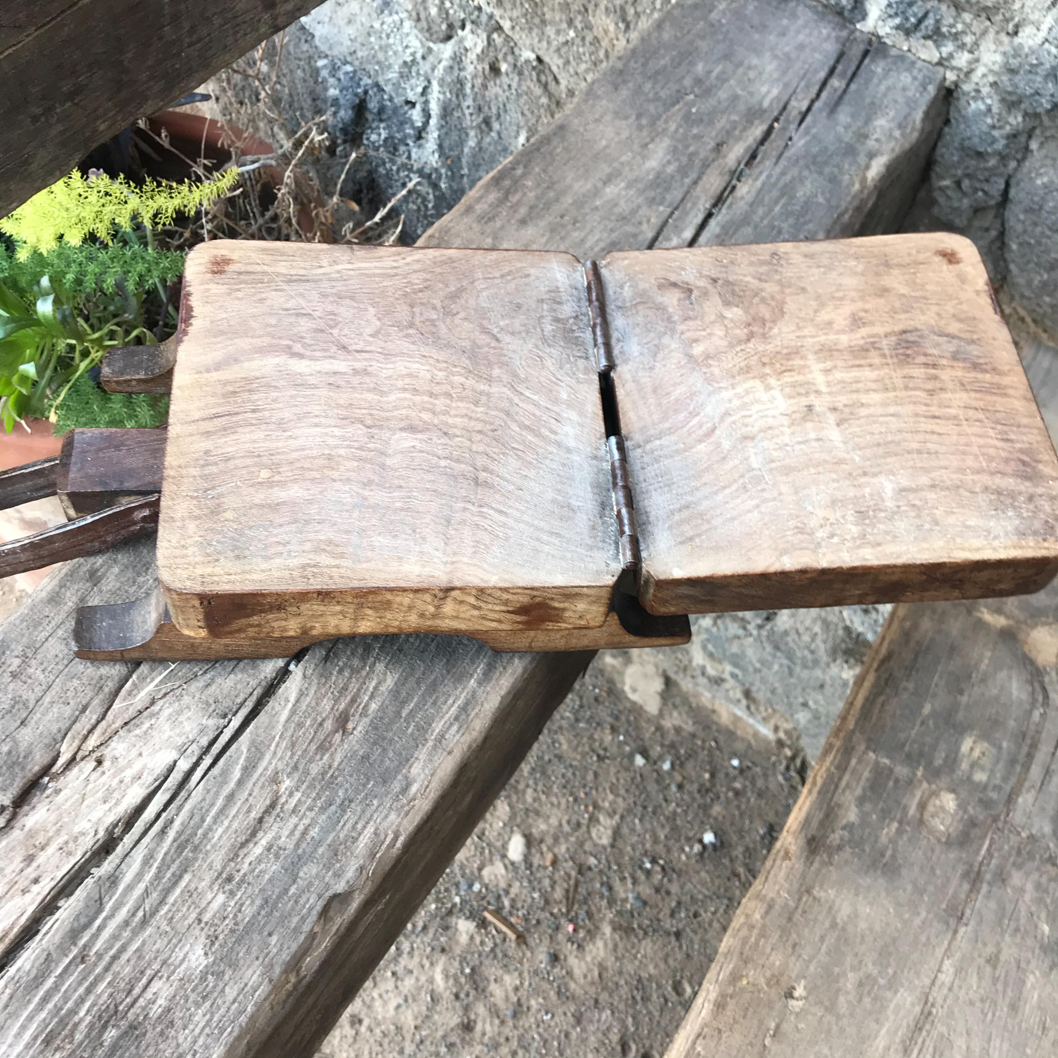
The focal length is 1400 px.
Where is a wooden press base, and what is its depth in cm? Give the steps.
Position in the image: (171, 645)
Opposite edges: (74, 637), (688, 637)
Size in pixels = 688 − 74 = 614 px
Physical size ≈ 25.6 cm
Depth = focal length × physical size ÷ size in pixels = 1400 × 25.6 ÷ 614 = 58.4 cm
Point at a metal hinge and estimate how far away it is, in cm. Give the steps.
Position in the image: (613, 429)
Opposite edges: (590, 263), (635, 581)
Size in pixels = √((635 − 590)² + (581 − 263)²) = 321 px
Physical size ≈ 13.6 cm
Depth = focal length × physical size ÷ size in pixels = 1400 × 13.6 ÷ 321 = 59.3 cm
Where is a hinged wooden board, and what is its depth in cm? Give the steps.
Position in the image: (383, 444)
Opposite edges: (170, 432), (605, 457)
Size in pixels = √((605 − 170)² + (457 − 432)²) = 436 px
Physical size ≈ 17.4 cm
Depth = focal length × physical size ÷ size in pixels = 1400 × 17.4 ÷ 436 = 55.9 cm
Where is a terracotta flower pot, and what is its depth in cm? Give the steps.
Position in the image: (219, 152)
Opposite edges: (147, 121), (333, 237)
Size in pixels = √((333 − 147)² + (237 − 121)²) = 219 px
Physical size ≈ 16.1 cm
Depth = focal length × physical size ÷ size in pixels = 1400 × 16.1 ÷ 219 = 102.9 cm
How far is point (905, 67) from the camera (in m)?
0.783
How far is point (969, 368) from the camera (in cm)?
60.3
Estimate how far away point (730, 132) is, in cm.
76.2
